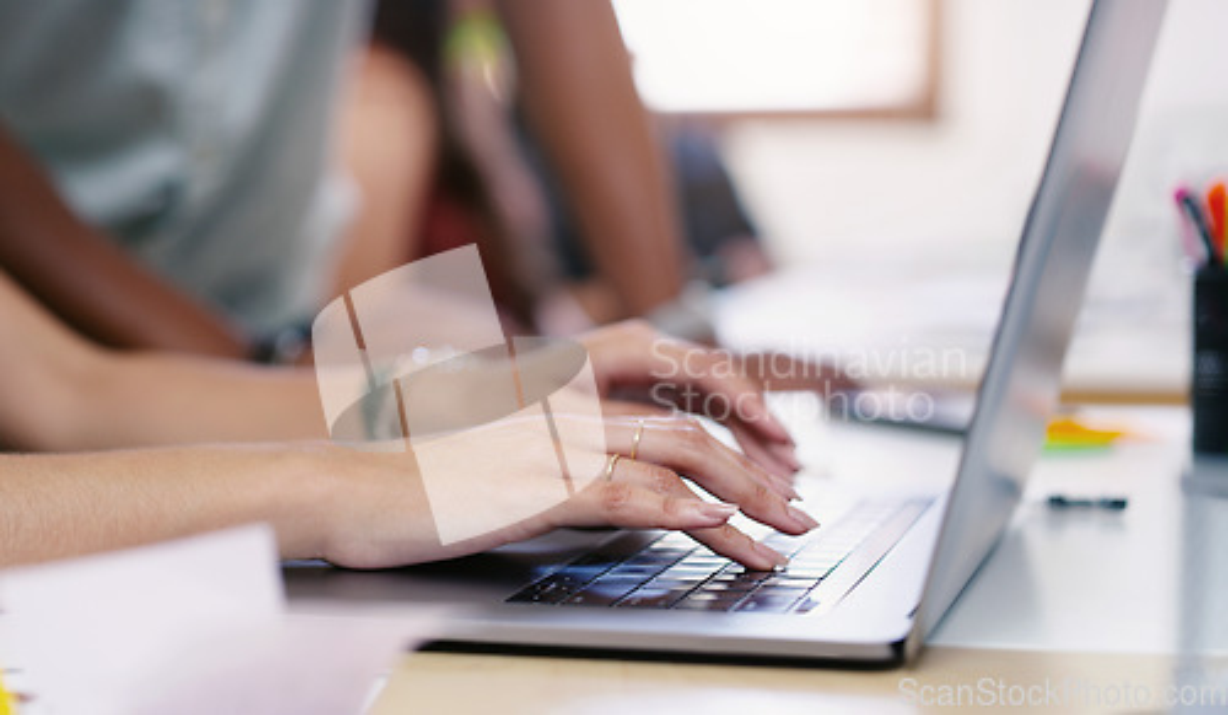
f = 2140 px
**Question:** Depth of the laptop keyboard at (x=725, y=578) from the viewer? Tell me briefly.
**Answer:** The camera is separated from the laptop keyboard at (x=725, y=578) by 74.4 cm.

